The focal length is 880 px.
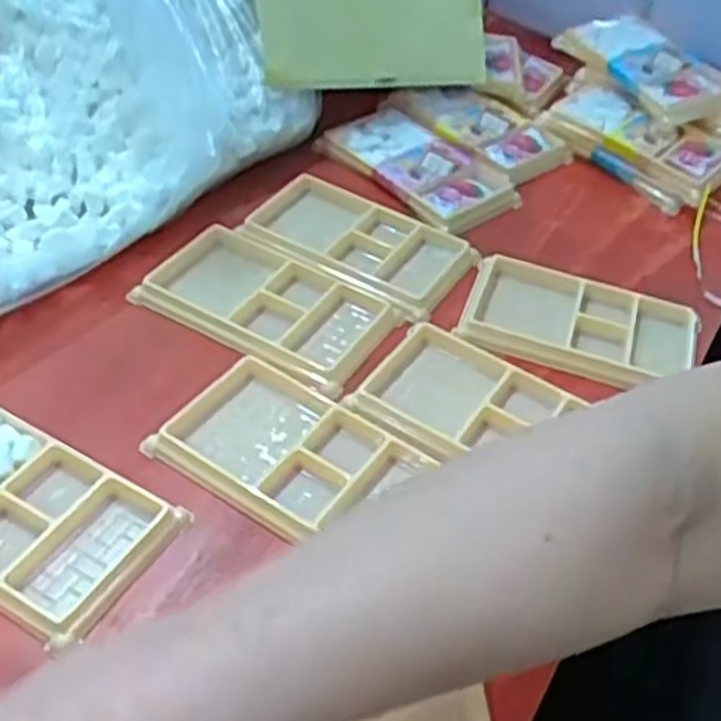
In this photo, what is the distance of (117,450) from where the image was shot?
1.436 feet

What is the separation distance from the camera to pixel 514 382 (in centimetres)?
47.7

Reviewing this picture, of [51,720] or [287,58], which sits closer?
[51,720]

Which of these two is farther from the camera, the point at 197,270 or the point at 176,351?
the point at 197,270

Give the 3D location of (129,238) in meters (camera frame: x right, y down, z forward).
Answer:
(-0.133, -0.071, 0.515)

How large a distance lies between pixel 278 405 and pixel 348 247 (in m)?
0.139

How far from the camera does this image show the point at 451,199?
583mm

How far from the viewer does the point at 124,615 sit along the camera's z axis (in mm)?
374

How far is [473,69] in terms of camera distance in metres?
0.671

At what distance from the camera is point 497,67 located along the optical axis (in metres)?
0.704

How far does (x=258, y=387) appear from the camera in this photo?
0.465m

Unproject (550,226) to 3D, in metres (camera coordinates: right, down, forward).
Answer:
(0.131, -0.093, 0.599)

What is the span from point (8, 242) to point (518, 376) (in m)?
0.301

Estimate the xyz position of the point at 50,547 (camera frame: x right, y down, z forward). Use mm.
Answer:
(-133, 80, 388)

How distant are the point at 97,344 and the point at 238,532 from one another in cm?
15.3

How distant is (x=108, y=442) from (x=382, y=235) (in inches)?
9.07

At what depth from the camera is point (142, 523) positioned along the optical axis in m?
0.406

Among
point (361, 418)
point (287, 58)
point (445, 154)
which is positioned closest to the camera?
point (361, 418)

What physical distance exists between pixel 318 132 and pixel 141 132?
0.135m

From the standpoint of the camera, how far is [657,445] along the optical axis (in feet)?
0.944

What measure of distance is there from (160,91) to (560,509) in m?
0.406

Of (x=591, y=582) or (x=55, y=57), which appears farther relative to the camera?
(x=55, y=57)

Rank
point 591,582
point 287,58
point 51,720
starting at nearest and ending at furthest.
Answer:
1. point 51,720
2. point 591,582
3. point 287,58
